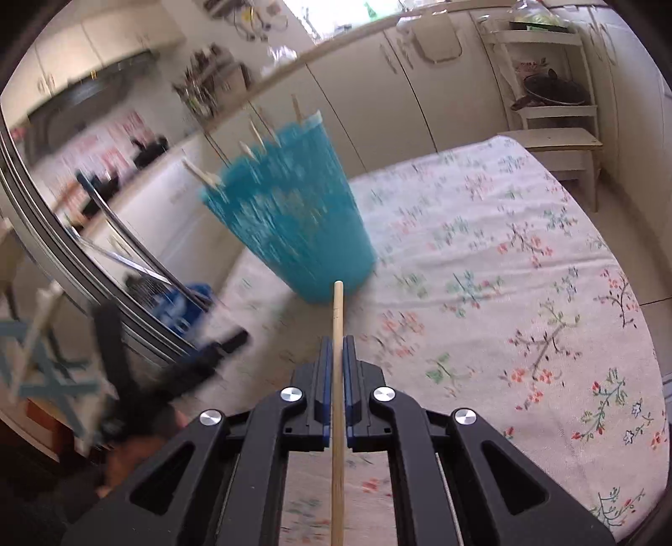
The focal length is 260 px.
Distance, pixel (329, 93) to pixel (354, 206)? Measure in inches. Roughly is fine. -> Approximately 41 inches.
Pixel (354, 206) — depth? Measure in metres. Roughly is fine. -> Approximately 0.23 metres.
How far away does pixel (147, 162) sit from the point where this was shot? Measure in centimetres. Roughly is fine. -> Approximately 112 centimetres.
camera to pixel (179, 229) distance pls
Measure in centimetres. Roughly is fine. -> Approximately 111 centimetres.
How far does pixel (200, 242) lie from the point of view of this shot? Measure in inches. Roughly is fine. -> Approximately 48 inches.
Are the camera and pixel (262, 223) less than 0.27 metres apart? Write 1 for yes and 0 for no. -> 1
